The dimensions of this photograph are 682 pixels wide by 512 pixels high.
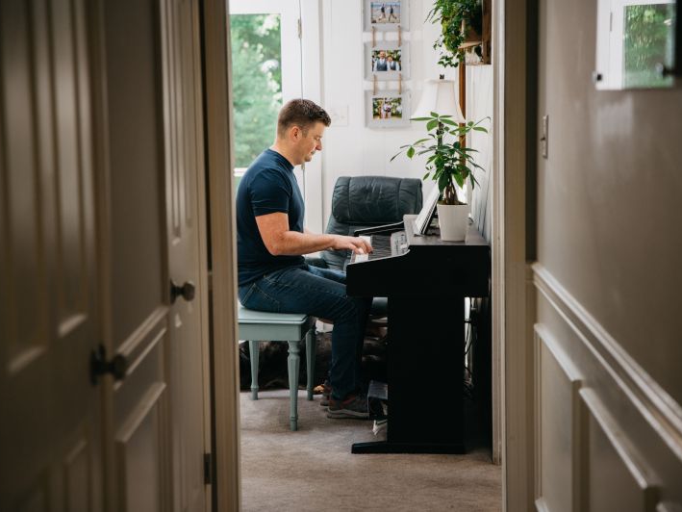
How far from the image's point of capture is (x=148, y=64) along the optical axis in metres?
2.05

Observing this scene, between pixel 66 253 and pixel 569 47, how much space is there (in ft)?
4.11

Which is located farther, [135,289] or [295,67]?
[295,67]

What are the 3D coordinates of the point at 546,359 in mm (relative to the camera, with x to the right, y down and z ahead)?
(560, 282, 2443)

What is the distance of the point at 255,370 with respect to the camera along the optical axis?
4335 millimetres

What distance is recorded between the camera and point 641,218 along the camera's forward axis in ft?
4.86

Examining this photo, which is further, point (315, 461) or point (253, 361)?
point (253, 361)

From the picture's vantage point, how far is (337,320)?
4.04 m

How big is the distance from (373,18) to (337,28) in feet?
0.76

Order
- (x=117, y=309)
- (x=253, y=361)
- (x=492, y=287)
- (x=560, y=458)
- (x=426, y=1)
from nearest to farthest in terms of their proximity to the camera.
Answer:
(x=117, y=309) → (x=560, y=458) → (x=492, y=287) → (x=253, y=361) → (x=426, y=1)

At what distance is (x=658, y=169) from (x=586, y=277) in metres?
0.58

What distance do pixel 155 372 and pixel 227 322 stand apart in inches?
24.7

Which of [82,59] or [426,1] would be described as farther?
[426,1]

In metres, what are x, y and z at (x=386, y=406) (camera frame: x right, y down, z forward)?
(0.21, 0.69, 4.12)

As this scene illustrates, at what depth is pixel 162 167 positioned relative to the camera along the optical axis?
7.03 feet

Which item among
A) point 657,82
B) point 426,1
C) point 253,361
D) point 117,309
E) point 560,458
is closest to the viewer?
point 657,82

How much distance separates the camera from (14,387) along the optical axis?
1149 millimetres

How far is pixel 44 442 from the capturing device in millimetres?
1279

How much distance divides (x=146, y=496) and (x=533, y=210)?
4.49 ft

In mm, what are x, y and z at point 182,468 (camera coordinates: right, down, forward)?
(-422, 564, 2399)

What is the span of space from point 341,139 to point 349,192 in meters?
0.53

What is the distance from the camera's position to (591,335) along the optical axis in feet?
6.08

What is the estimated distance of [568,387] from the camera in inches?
82.5
